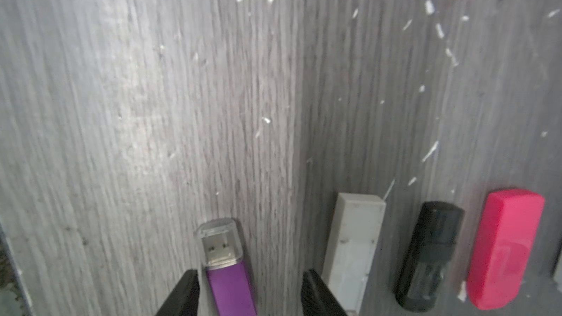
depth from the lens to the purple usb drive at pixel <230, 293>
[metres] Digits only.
0.099
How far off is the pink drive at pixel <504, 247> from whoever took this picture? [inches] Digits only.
4.1
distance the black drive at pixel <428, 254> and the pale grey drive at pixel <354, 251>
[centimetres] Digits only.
3.3
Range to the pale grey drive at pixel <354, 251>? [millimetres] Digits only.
101
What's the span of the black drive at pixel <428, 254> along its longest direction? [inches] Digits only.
2.0
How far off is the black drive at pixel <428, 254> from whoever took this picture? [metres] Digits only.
0.102
